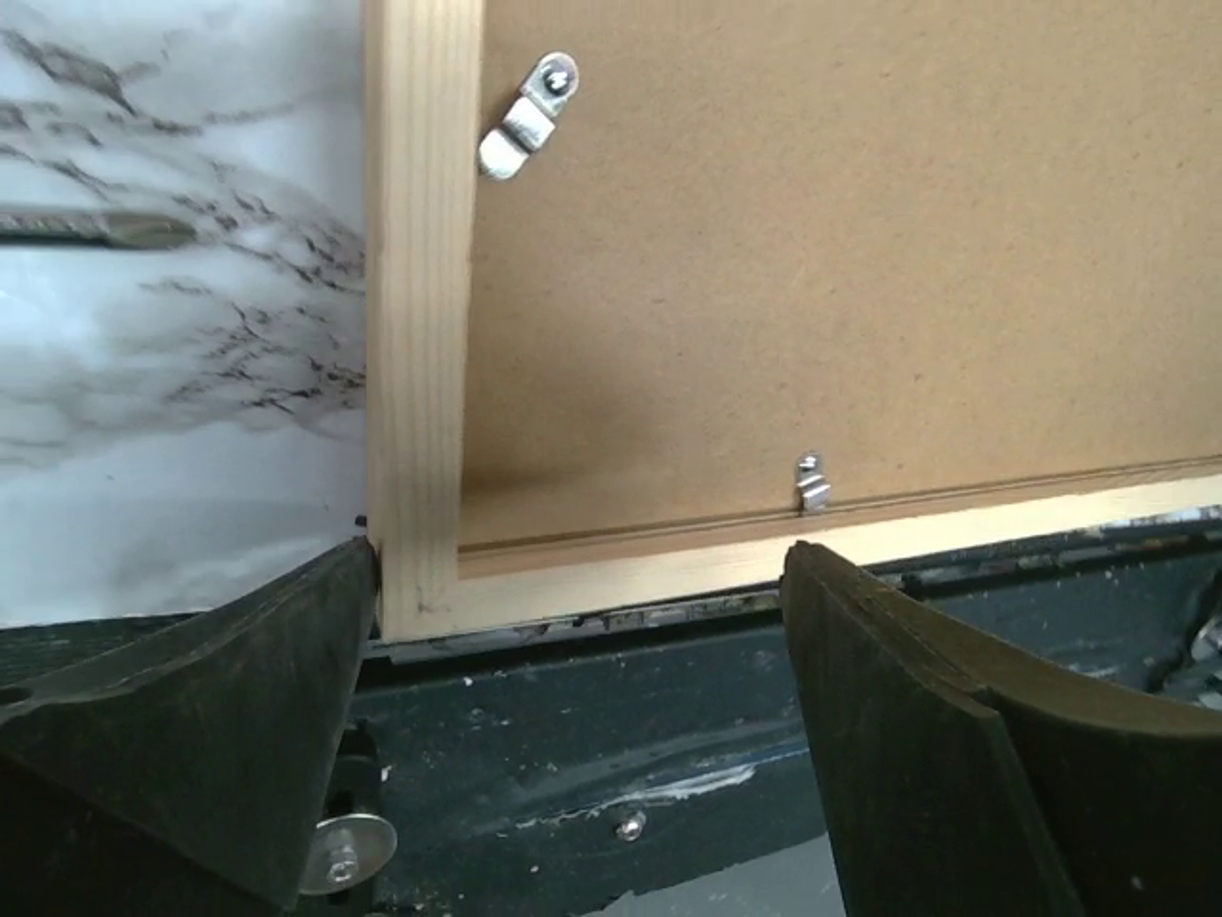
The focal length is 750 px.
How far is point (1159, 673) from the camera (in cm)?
39.4
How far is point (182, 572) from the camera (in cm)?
15.2
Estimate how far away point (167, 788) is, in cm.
7.7
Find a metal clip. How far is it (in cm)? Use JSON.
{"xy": [548, 86], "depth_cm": 13.2}
